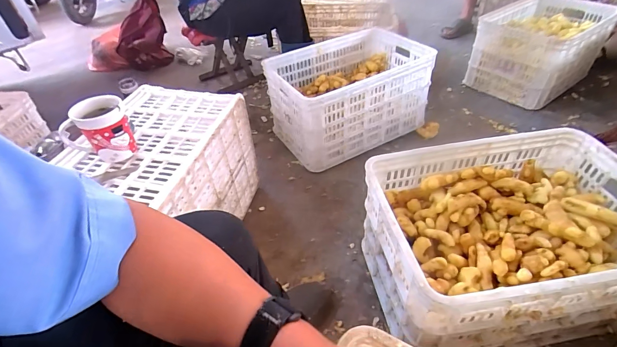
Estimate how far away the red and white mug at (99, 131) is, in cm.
66.2
